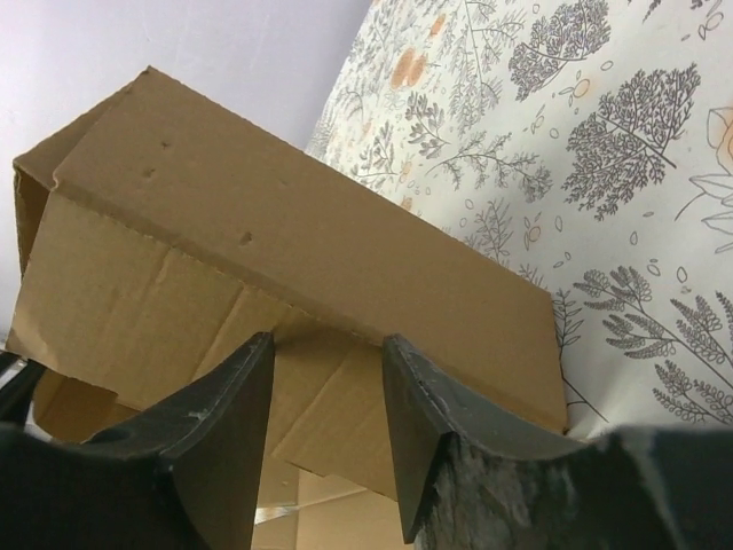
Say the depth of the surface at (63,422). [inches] 9.4
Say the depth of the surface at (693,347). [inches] 6.3
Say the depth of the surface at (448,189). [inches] 12.7
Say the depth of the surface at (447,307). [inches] 6.8
